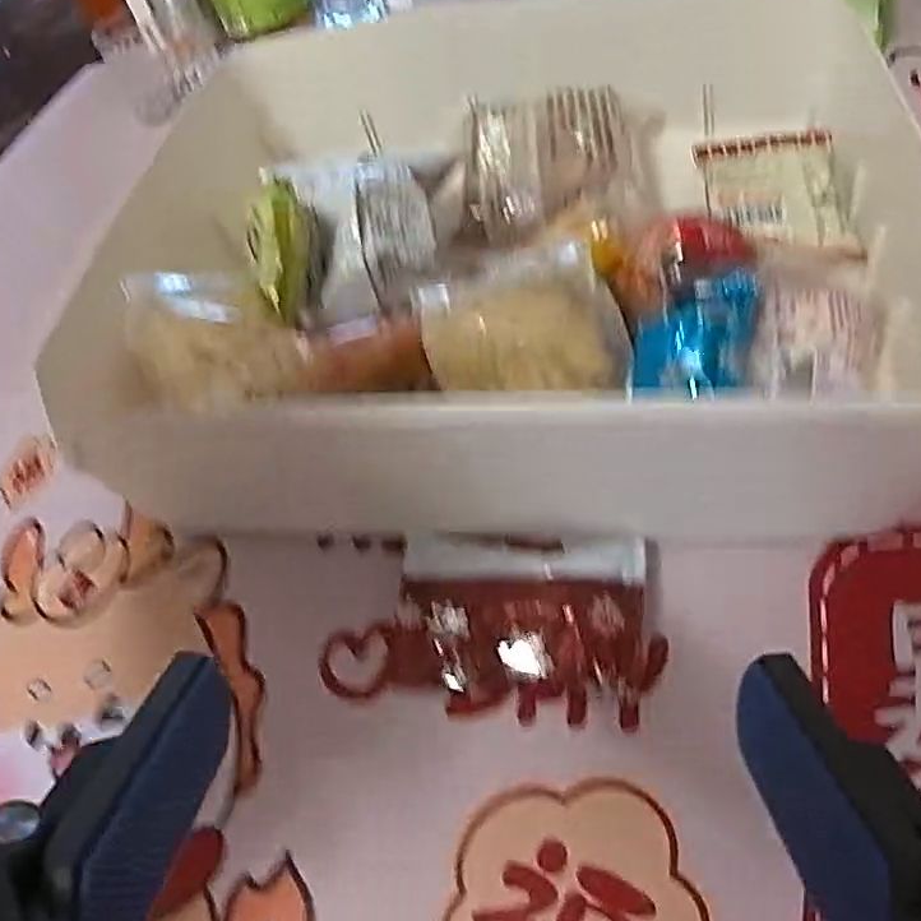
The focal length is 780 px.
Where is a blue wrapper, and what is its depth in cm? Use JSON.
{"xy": [695, 348], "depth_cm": 23.0}
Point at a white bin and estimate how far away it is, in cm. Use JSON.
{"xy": [674, 468], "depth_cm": 21.1}
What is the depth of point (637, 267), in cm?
25.7
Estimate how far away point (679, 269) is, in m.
0.247
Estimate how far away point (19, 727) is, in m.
0.268
